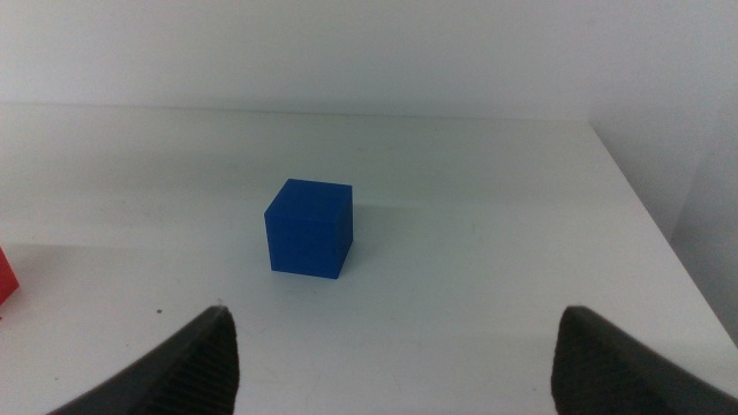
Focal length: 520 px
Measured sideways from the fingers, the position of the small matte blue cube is 1.9 inches to the left.
